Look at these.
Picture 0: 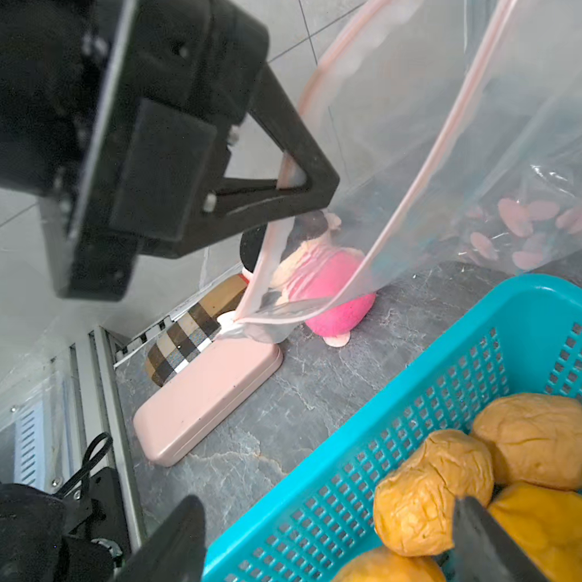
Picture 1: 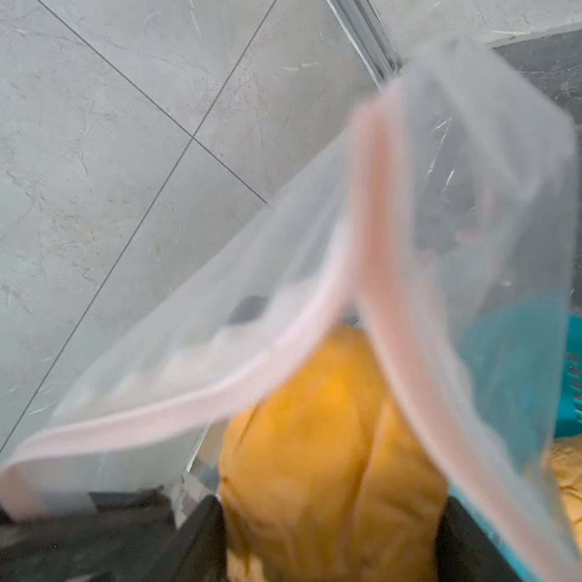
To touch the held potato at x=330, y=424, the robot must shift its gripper 0.2cm to the left, 2.8cm up and 0.1cm back.
